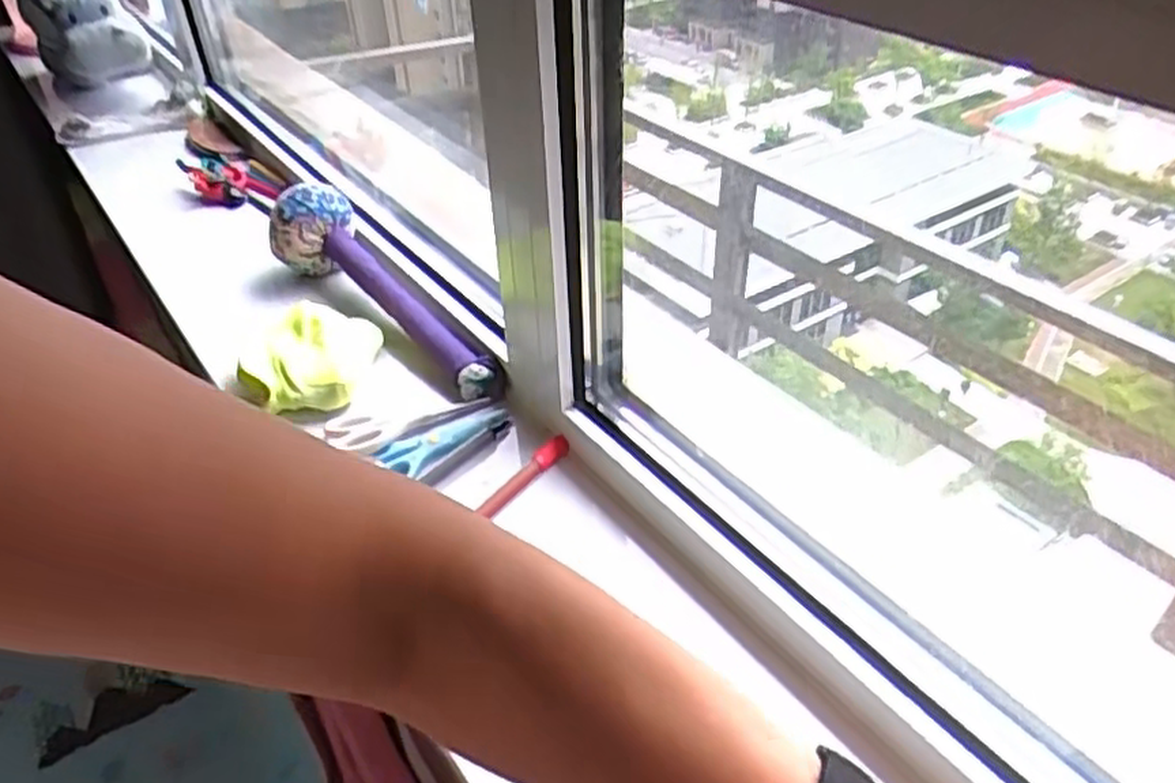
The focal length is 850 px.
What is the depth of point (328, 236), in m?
0.685
